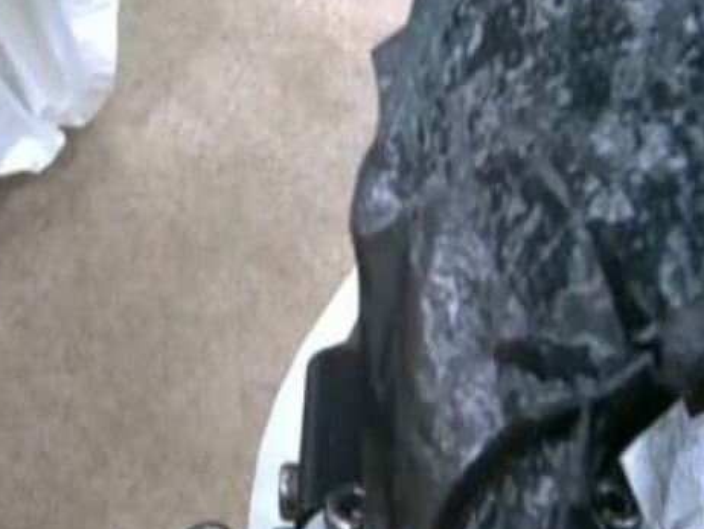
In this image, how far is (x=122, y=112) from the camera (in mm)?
820

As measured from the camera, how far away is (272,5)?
1038 millimetres

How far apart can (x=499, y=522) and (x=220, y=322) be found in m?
0.626

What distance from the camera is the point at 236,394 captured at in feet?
2.151

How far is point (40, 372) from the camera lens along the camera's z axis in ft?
2.000

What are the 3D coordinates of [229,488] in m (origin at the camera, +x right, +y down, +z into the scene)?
(-0.099, 0.136, 0.598)

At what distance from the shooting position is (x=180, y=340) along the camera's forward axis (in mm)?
670

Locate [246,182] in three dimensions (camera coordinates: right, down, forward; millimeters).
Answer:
(-114, -66, 817)

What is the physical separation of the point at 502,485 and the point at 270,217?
2.365 feet

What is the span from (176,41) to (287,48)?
0.145 metres

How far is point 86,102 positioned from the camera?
0.693 metres

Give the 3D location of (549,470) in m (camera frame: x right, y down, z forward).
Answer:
(0.023, 0.018, 0.084)

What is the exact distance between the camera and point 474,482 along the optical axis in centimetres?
8.5

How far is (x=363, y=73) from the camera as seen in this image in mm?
1011

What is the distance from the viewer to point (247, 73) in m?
0.932

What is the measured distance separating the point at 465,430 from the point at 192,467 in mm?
547
